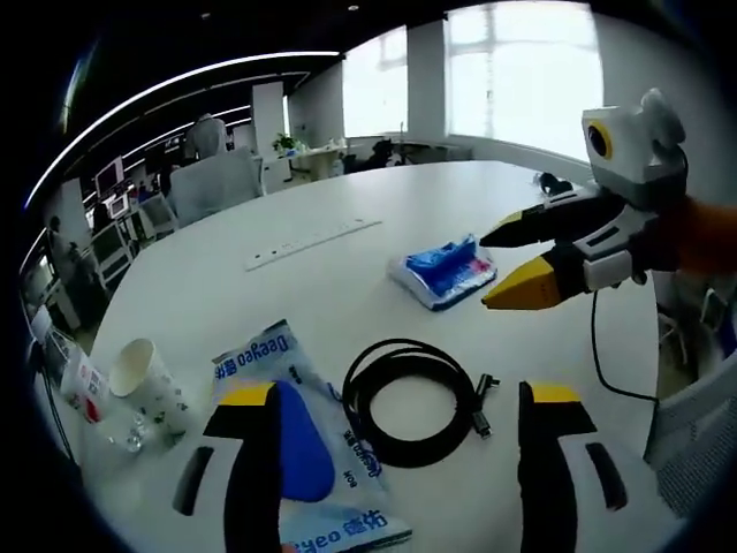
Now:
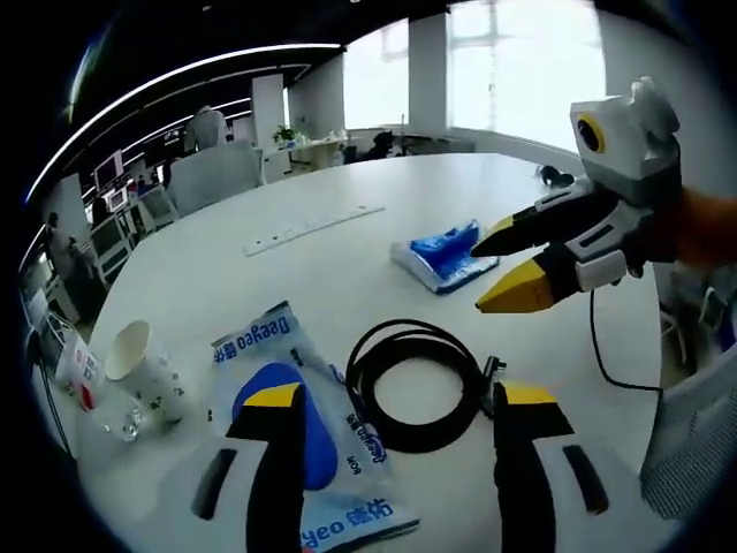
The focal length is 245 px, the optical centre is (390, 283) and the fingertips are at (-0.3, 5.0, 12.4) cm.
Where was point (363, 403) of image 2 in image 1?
[359, 420]
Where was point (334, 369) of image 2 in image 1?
[331, 387]
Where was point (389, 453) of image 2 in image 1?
[384, 468]
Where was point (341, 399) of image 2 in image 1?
[338, 416]
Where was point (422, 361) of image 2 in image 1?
[416, 379]
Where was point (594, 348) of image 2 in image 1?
[593, 355]
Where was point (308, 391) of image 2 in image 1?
[306, 408]
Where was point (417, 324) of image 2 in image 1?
[412, 343]
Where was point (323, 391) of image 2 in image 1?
[320, 408]
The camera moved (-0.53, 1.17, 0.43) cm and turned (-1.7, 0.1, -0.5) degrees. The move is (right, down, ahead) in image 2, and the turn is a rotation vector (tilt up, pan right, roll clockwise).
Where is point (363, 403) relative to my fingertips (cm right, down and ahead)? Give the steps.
Same point in image 1: (359, 420)
Lens distortion: too large to triangulate
Depth ~ 16.4 cm
Right of the camera ~ -2.0 cm
Down from the camera ~ 8.8 cm
Offset = (right, down, depth) - fingertips = (-2.0, 8.8, 16.4) - (-0.3, 5.0, 12.4) = (-1.7, 3.8, 4.0) cm
Would the fingertips close on that exact spot? no
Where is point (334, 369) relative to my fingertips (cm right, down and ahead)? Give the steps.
Same point in image 1: (331, 387)
Lens distortion: small
Without the rotation = (331, 387) rotated by (1.7, -0.1, 0.5) degrees = (330, 378)
Disparity in y = 378 - 369 = 9 px, too small to triangulate
Depth ~ 18.4 cm
Right of the camera ~ -4.5 cm
Down from the camera ~ 6.9 cm
Offset = (right, down, depth) - fingertips = (-4.5, 6.9, 18.4) - (-0.3, 5.0, 12.4) = (-4.2, 1.9, 6.0) cm
Would the fingertips close on that exact spot? no
